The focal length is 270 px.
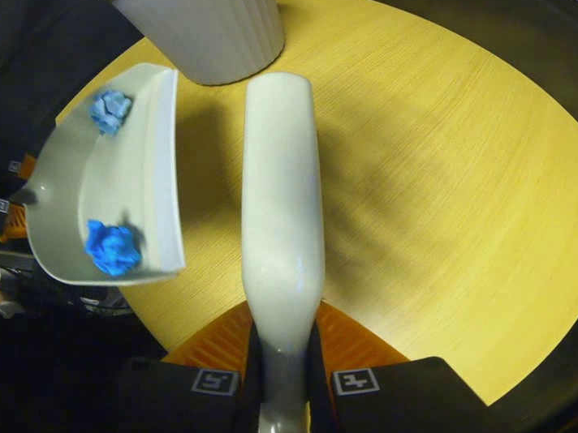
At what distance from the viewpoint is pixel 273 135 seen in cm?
11.1

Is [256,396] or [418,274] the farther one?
[418,274]

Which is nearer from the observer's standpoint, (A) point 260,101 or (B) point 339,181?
(A) point 260,101

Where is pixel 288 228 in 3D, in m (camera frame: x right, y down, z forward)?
(0.000, 0.005, 0.104)

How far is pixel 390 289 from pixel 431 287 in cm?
4.4

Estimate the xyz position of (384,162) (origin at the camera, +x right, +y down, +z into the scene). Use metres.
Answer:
(0.096, -0.060, 0.243)

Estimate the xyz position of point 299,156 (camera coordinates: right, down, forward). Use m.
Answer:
(0.005, -0.029, 0.110)

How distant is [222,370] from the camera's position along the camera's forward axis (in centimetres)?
7.2

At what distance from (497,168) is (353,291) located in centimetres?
22.4

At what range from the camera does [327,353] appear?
9.2 cm

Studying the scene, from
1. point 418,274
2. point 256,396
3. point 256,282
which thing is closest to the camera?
point 256,396

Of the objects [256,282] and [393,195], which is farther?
[393,195]

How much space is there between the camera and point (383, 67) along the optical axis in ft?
0.82

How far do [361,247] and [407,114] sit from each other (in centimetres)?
17.1

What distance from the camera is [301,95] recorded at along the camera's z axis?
116 mm

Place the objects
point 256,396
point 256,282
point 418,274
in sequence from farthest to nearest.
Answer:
point 418,274 > point 256,282 > point 256,396

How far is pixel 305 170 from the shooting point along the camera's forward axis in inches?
4.32

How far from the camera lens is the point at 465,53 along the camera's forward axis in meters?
0.23

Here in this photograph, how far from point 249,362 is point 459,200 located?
0.25 metres

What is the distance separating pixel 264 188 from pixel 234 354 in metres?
0.08

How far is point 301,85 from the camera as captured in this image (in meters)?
0.12

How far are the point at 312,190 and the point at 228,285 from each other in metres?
0.18

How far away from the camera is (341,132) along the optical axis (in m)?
0.25
